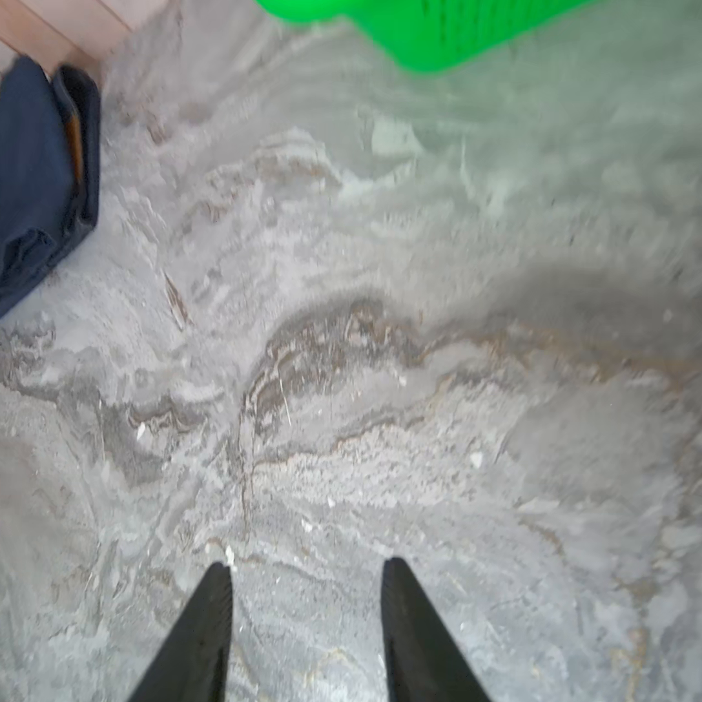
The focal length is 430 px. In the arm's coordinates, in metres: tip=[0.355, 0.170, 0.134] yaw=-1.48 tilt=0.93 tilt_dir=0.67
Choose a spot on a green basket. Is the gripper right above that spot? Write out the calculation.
Green basket: pixel (437, 10)
Spot straight below the gripper: (458, 524)
Offset right in the picture ≈ 0.027 m (measured parallel to the ground, though from here the point appears left of the landing spot)
Offset up in the picture ≈ 0.189 m
Picture right, in the arm's axes = (cos(yaw), sin(yaw)) = (cos(-1.48), sin(-1.48)) = (0.091, -0.996)
Picture up, in the arm's axes = (-sin(yaw), cos(yaw)) = (0.996, 0.091)
Move = offset right * picture right + offset up * picture up = 0.027 * (0.091, -0.996) + 0.189 * (0.996, 0.091) = (0.191, -0.010) m
Goal = tip + move = (0.355, 0.170) + (0.191, -0.010) = (0.546, 0.160) m
Distance to move = sqrt(0.191^2 + (-0.010)^2) = 0.191 m
Lined up (within 0.02 m)? 0.191 >= 0.02, so no
